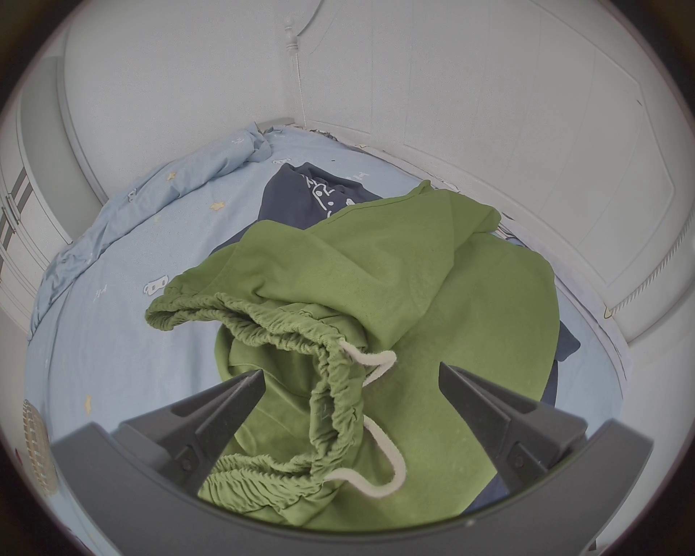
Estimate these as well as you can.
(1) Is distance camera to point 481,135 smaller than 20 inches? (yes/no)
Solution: Yes.
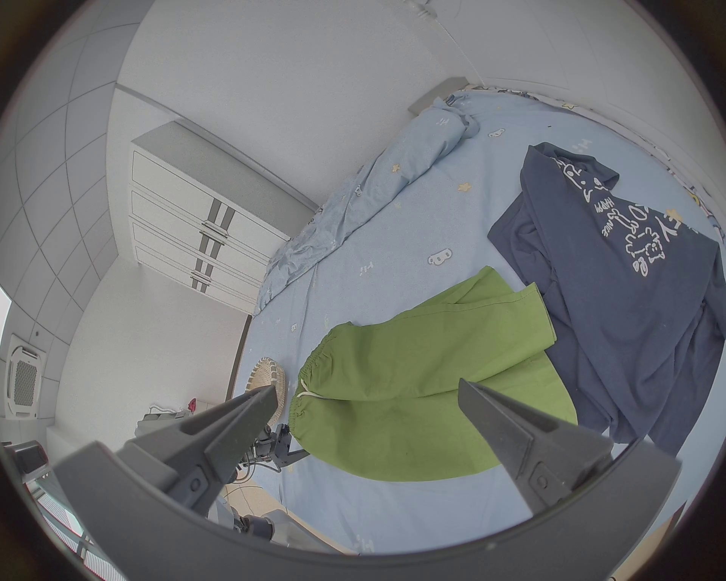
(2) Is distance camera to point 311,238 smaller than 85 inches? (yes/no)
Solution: Yes.
